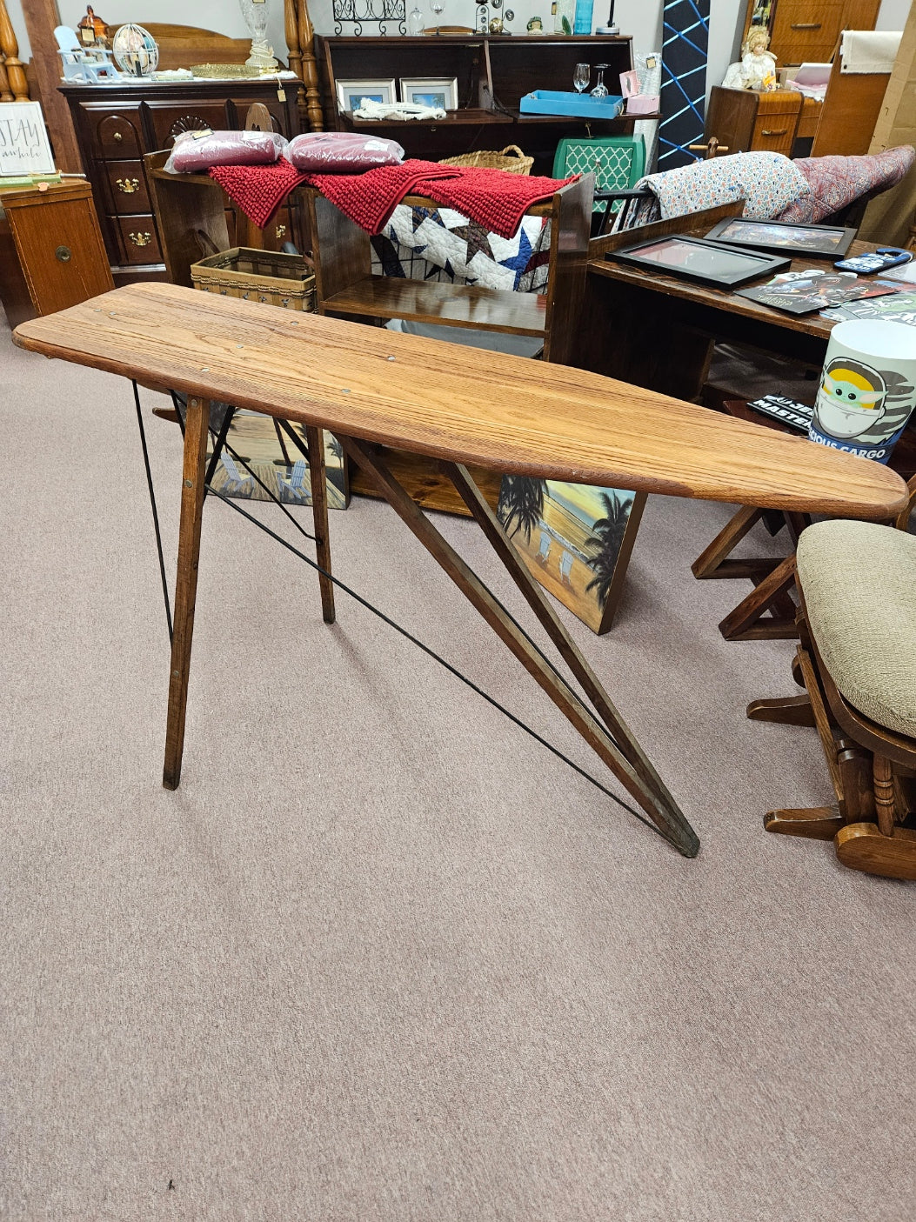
(1) How far is the pink plastic wrapped package at pixel column 223, row 150 from where the picture was taken? (in metres)
Solution: 2.44 m.
(2) How long is the framed photo on desk at pixel column 699, row 260? (in metres)
Solution: 0.48 m.
(3) How long is the woven basket with handle at pixel column 494, row 160 at its longest point? (in metres)
Solution: 0.36 m.
(4) Please tell me how long the pink plastic wrapped package at pixel column 223, row 150 is. (in metres)
Solution: 0.32 m.
(5) What depth does the camera see the framed photo on desk at pixel column 699, row 260 at? (in metres)
Solution: 2.42 m.
